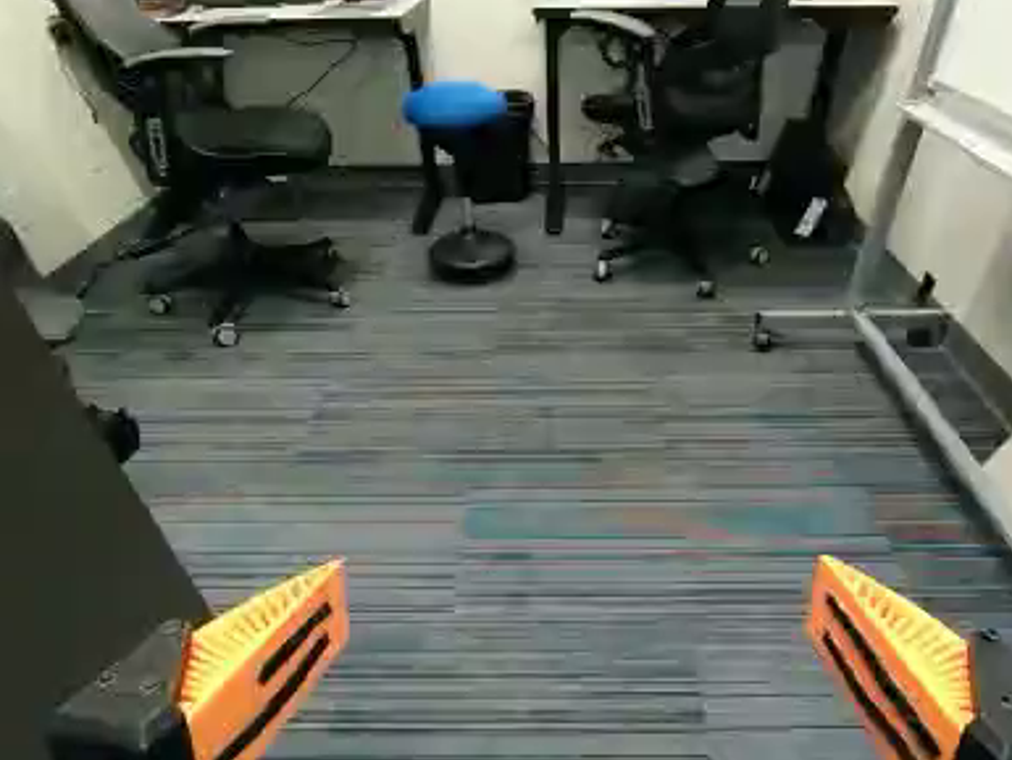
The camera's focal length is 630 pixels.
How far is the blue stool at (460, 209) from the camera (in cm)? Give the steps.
Real size ≈ 61.5 cm
Edges: (453, 81), (464, 283)
Apparent size = √((464 - 453)² + (283 - 81)²) = 202 px
Distance from the camera = focal length × real size / apparent size = 630 × 61.5 / 202 = 191.8 cm
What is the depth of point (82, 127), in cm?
220.3
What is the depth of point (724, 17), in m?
1.678
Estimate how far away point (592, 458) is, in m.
1.496
